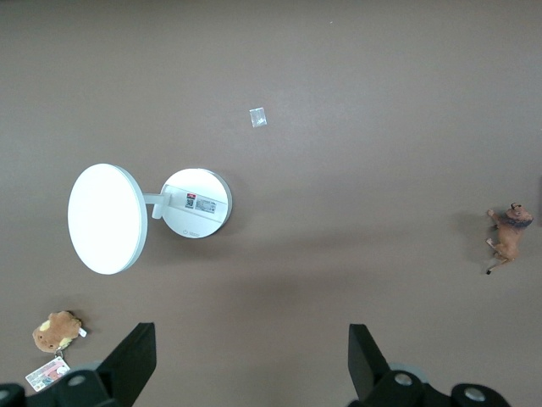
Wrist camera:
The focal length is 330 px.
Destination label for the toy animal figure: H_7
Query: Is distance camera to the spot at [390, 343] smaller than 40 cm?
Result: no
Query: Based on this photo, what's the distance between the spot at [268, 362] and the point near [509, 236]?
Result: around 46.6 cm
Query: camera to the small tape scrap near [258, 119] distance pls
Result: around 55.6 cm
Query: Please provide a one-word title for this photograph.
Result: Tabletop
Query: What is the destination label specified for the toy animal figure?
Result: The specified destination label is H_7.
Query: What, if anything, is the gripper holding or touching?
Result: Nothing
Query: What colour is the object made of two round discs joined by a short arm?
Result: White
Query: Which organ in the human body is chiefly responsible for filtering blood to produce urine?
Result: The kidney
